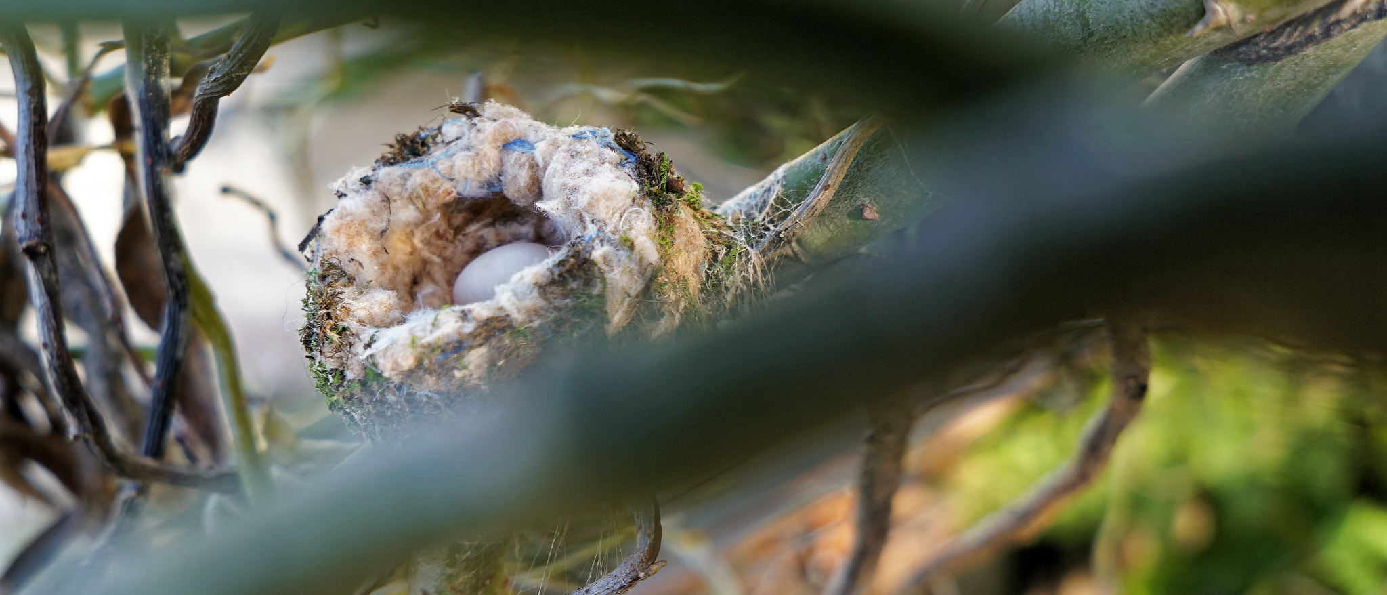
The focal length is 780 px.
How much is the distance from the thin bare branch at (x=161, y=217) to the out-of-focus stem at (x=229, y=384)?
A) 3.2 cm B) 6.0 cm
A) 3.2 cm
